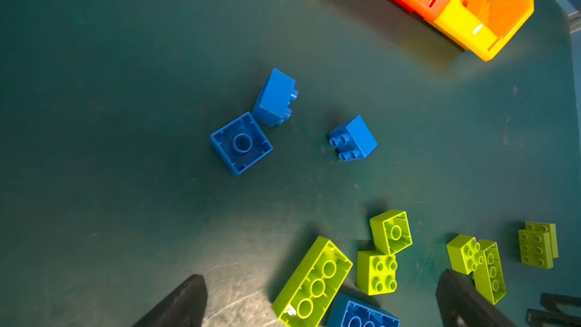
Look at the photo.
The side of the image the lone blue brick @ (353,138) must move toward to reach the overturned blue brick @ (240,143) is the left.
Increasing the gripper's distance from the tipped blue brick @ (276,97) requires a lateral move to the right.
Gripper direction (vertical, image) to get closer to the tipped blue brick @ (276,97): up.
